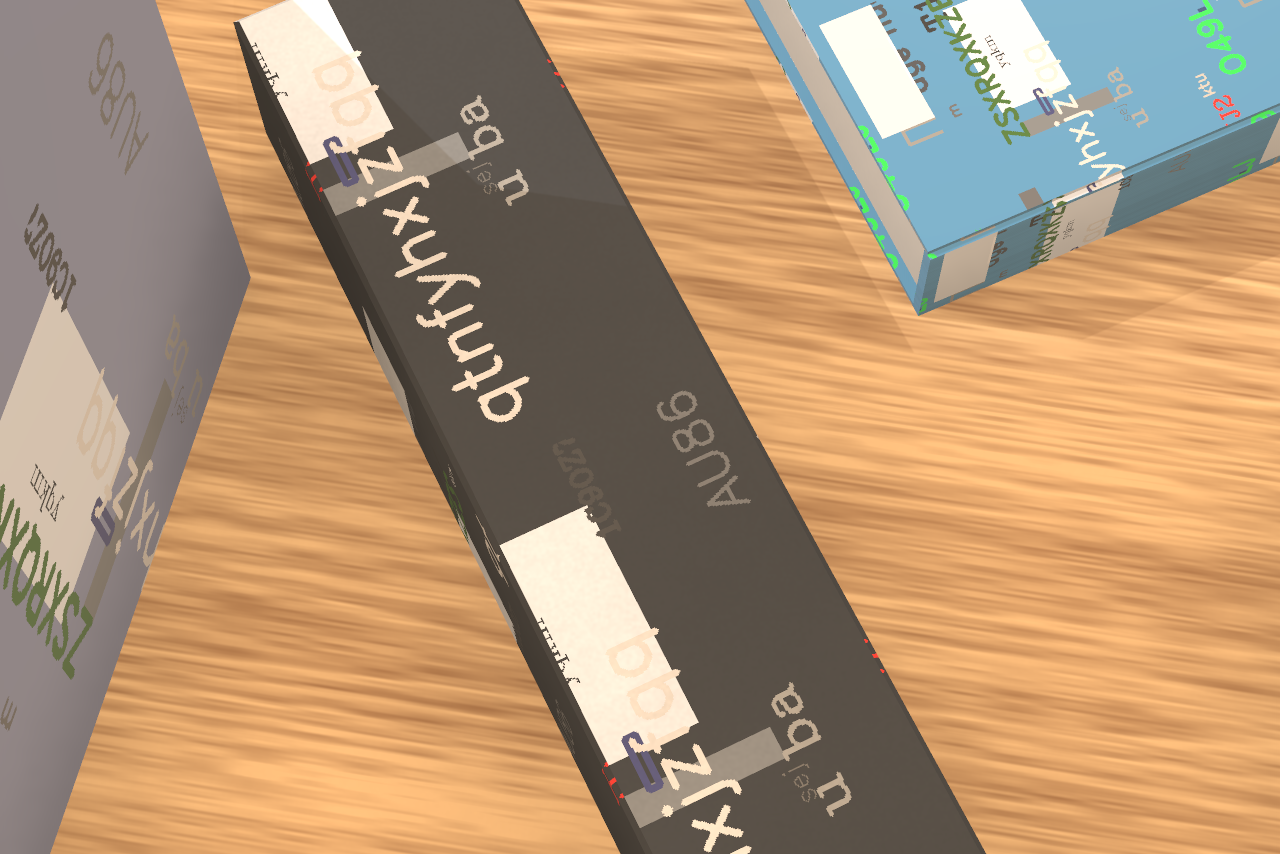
(1) What's the z-distance of the spot at (615, 452) from the camera in inches? Reply in plain English.
Solution: Its depth is about 14 inches.
(2) Depth reading at the spot at (409, 728) in inches? Reply in plain English.
Solution: 15 inches, roughly.
(3) Estimate the true distance between the spot at (173, 393) and the spot at (474, 284). (in inches) Reply in plain English.
Solution: Around 2 inches.
(4) depth from camera for the spot at (199, 114)
(in inches) Reply in plain English.
Solution: Approximately 17 inches.
(5) Looking at this photo, what's the depth of the spot at (173, 393) in inches? Reply in plain English.
Solution: It's 15 inches away.
